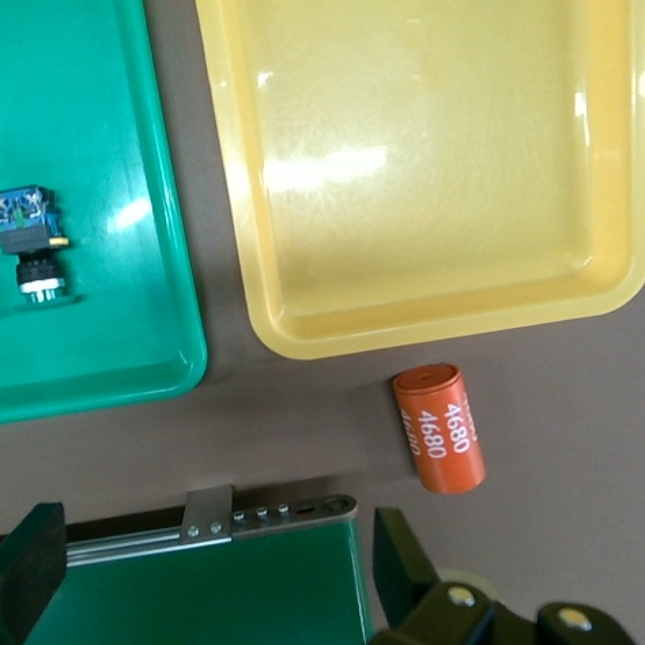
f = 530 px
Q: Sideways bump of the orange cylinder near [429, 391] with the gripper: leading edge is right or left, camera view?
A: right
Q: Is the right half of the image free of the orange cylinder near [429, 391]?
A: no
